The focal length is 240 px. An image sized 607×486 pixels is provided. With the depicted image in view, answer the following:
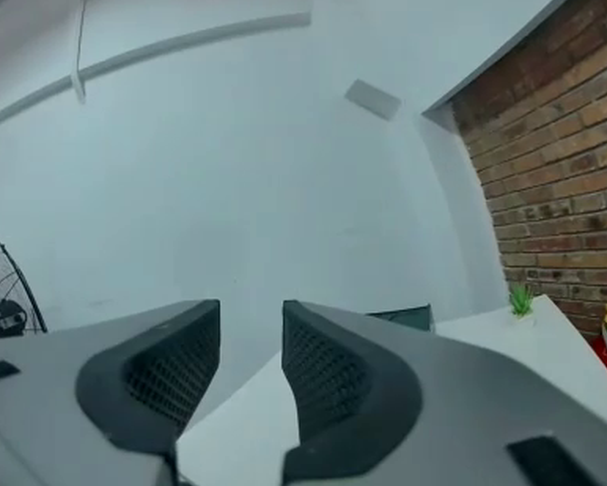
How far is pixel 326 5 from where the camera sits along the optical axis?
836 millimetres

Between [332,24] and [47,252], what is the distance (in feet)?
5.818

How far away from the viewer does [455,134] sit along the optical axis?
957mm

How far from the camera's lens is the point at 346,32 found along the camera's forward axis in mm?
859

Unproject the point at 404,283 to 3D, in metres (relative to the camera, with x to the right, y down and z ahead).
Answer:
(0.453, 0.191, 1.082)

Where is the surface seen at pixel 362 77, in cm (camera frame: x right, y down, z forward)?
(28.7, -69.4, 87.4)

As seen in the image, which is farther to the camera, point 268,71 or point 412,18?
point 268,71

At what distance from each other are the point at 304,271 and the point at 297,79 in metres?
0.901

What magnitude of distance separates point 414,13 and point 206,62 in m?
0.988

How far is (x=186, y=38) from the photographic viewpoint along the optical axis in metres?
0.814

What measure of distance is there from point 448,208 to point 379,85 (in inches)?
23.59

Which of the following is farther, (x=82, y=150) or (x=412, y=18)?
(x=82, y=150)

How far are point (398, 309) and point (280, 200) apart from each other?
0.707 meters

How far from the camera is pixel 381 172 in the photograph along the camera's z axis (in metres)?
1.061

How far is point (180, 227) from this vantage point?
87.7 centimetres

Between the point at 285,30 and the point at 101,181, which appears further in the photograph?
the point at 285,30

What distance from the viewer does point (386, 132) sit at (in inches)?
42.19

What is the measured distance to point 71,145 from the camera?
74.3 cm

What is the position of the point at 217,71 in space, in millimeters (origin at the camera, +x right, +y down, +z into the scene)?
(-396, -823, 896)

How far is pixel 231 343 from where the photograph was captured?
0.927 metres

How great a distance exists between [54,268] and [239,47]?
1.446 meters
